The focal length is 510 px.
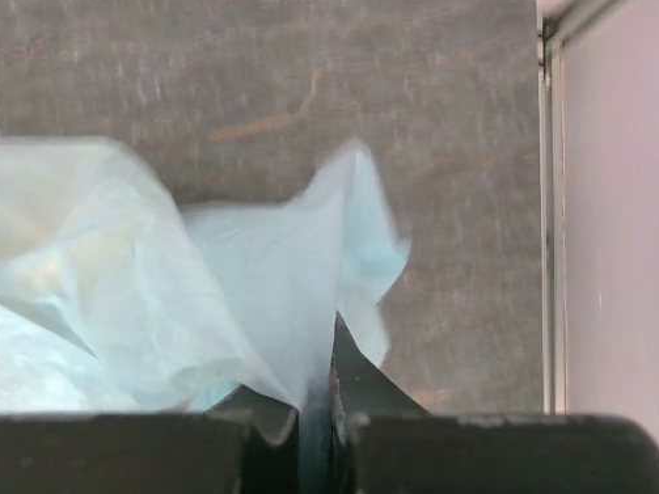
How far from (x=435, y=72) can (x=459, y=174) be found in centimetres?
9.5

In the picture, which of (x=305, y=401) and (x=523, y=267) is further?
(x=523, y=267)

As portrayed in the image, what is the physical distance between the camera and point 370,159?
43.4 cm

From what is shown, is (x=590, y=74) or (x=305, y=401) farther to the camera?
(x=590, y=74)

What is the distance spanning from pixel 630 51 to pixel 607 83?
0.100 ft

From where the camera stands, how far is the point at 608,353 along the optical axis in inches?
16.05

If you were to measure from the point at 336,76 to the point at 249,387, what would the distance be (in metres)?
0.390

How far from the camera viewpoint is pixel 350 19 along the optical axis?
44.9cm

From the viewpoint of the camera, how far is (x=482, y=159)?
1.482ft

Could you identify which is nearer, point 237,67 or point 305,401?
point 305,401

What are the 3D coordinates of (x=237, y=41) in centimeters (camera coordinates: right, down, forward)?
(-7.7, -17.3, 43.0)

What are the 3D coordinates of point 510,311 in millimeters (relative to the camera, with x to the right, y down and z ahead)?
(154, 55, 437)

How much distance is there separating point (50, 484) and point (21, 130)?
17.16 inches

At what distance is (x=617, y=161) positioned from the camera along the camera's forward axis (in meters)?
0.411

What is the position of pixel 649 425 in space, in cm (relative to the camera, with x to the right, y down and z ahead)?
(22.9, 12.8, 36.4)

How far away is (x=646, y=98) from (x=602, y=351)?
200 millimetres

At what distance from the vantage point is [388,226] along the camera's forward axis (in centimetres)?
42.6

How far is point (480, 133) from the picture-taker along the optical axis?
0.455 m

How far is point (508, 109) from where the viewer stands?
0.462 metres

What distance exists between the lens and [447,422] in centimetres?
3.4

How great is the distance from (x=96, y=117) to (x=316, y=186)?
0.183 meters
